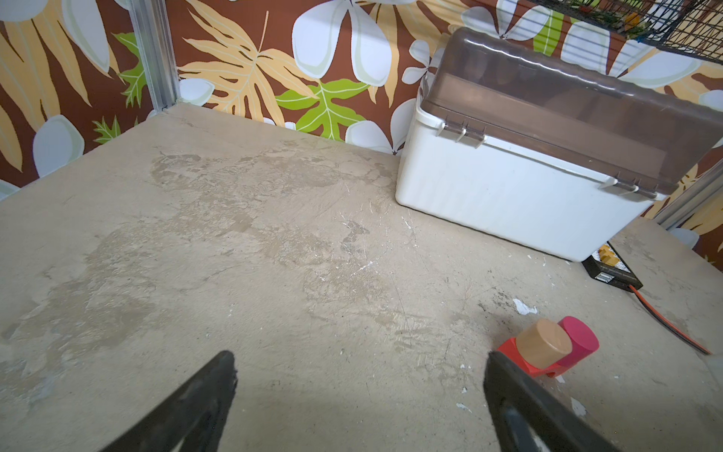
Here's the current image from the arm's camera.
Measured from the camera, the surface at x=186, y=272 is 0.238 metres away.
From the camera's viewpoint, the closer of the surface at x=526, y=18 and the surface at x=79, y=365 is the surface at x=79, y=365.
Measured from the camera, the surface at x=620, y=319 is 0.336 metres away.
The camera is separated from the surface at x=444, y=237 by 0.372 metres.
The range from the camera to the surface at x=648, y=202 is 0.316 metres.
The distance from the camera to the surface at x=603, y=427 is 0.226 metres.
